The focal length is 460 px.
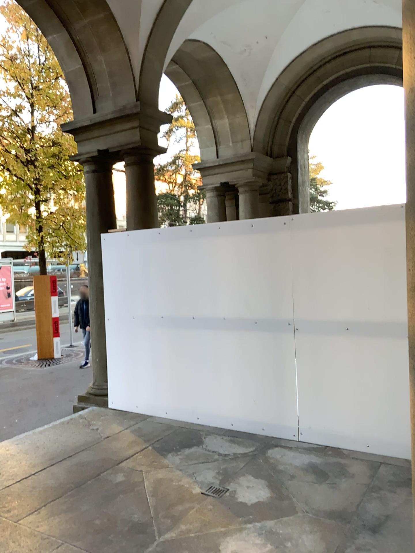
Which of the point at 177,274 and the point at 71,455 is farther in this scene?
the point at 177,274

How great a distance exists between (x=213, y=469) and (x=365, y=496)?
3.84ft

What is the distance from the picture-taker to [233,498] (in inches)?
127

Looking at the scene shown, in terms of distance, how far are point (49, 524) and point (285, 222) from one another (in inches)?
120

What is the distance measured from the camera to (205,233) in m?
4.75

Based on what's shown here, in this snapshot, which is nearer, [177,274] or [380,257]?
[380,257]

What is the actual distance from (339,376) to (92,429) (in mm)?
2531

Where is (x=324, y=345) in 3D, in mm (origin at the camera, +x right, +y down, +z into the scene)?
(1060, 678, 4145)

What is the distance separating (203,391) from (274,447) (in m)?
1.01

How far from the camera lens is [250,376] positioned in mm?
4531

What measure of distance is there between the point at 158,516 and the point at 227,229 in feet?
8.63

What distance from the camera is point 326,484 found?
3.38 metres

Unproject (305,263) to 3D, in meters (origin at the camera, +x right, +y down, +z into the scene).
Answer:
(0.90, -0.06, 4.21)

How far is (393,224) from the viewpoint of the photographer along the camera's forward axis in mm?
3789

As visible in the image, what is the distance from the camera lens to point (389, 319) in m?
3.85

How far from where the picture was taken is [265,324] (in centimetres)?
443

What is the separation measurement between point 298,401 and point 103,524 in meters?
2.04

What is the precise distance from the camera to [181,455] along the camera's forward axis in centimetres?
401

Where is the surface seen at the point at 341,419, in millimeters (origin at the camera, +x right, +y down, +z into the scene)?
(1188, 1310, 4051)

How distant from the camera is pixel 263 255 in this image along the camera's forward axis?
14.5 feet
